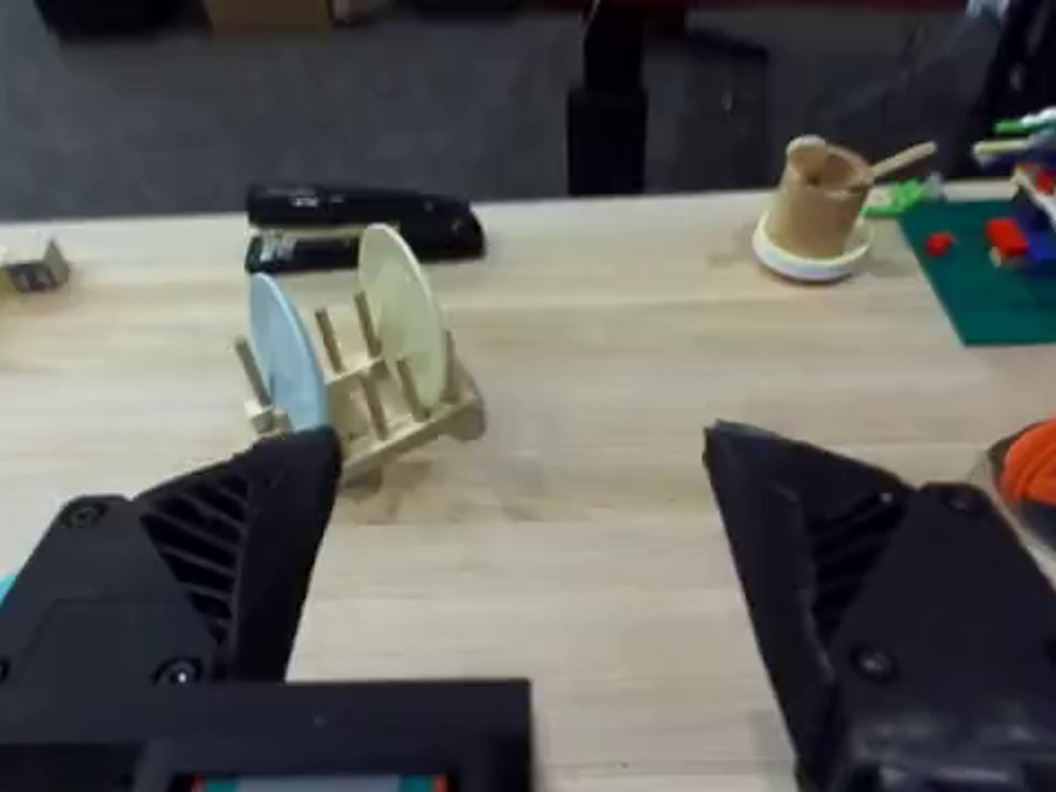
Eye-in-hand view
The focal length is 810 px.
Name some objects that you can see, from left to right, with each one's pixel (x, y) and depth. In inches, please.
1. light blue round object: [282, 348]; 17.3 in
2. black stapler: [300, 227]; 23.5 in
3. cream plate: [408, 320]; 18.4 in
4. wooden cup: [823, 188]; 21.3 in
5. white saucer: [859, 243]; 22.7 in
6. colorful toy brick: [1004, 236]; 22.5 in

